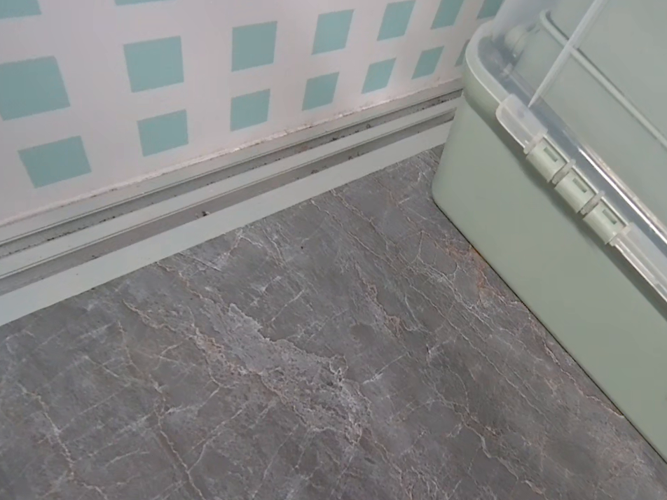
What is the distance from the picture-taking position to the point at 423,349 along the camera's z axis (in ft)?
0.905

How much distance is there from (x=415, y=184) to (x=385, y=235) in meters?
0.051

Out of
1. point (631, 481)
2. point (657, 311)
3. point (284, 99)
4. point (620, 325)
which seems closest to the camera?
point (657, 311)

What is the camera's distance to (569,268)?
23.6cm

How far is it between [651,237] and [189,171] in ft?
0.910

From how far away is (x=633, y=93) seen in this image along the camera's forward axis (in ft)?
0.601

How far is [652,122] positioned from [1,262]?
0.314 meters

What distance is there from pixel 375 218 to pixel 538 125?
0.430 feet

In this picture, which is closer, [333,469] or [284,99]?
[333,469]

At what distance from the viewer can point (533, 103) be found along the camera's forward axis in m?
0.219

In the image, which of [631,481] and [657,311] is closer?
[657,311]

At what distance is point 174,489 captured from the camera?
219 mm

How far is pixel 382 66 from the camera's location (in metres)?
0.408

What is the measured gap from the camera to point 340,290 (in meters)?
0.287

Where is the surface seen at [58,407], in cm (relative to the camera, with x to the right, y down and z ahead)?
(-11.7, 6.6, 23.2)

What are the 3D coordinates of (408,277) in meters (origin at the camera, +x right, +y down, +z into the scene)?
(0.050, 0.017, 0.300)

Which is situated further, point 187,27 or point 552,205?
point 187,27

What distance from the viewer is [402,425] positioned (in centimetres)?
24.9

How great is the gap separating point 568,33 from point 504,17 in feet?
0.107

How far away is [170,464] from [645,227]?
0.239 m

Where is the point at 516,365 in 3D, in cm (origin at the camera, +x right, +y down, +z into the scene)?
(11.7, 6.9, 28.0)

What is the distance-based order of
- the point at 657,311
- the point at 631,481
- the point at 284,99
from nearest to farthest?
the point at 657,311, the point at 631,481, the point at 284,99

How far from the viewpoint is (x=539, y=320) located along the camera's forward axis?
301 mm
